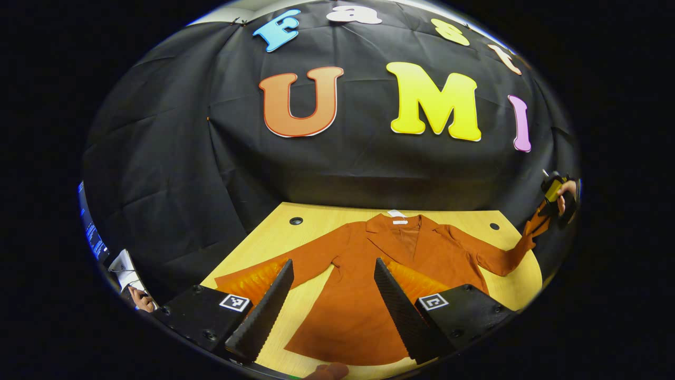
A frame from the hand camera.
quick check: the spot at pixel (348, 299) or the spot at pixel (469, 142) closer to cam?
The spot at pixel (348, 299)

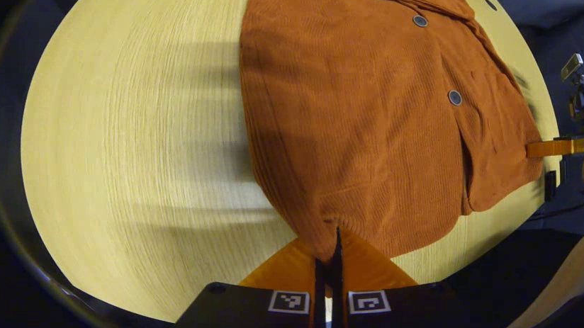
quick check: the spot at pixel (456, 86) or the spot at pixel (322, 142) closer to cam?
The spot at pixel (322, 142)

